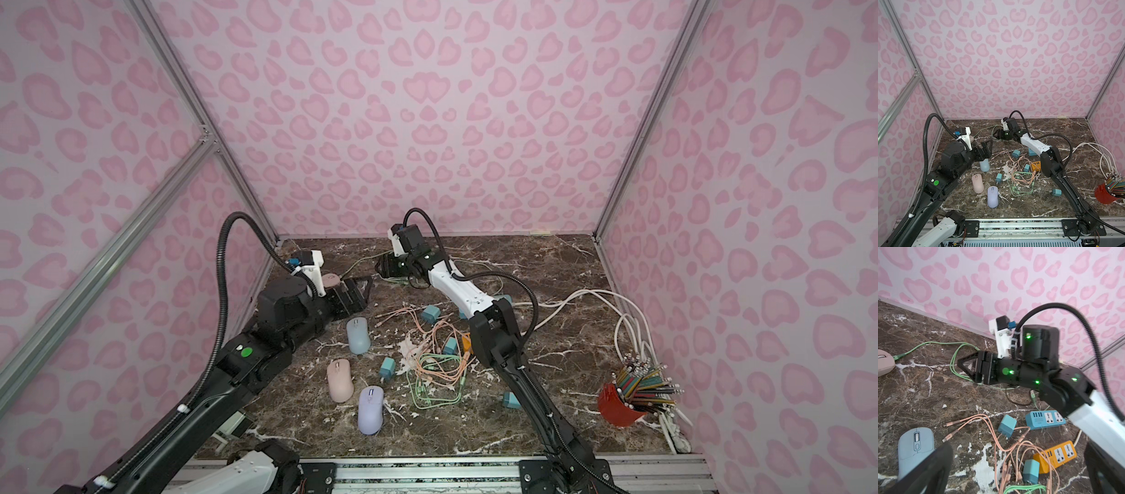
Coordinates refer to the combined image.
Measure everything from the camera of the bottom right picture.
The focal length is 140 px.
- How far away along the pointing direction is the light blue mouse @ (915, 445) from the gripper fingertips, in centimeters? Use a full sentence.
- Ignoring sideways offset, the light blue mouse @ (915, 445) is ahead of the fingertips along the gripper's axis by 11.3 centimeters.
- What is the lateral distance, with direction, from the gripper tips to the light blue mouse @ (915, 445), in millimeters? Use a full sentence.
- The off-center distance of the light blue mouse @ (915, 445) from the gripper centerline is 198 millimeters left.
